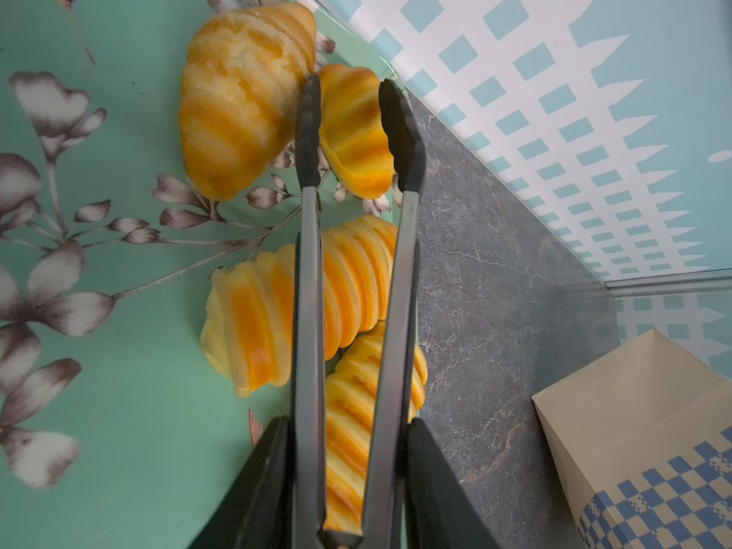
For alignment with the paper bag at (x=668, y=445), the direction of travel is right.
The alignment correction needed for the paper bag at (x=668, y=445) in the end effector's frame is 30.7 cm to the right and 18.9 cm down.
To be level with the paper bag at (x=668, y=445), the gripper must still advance 12.4 cm.
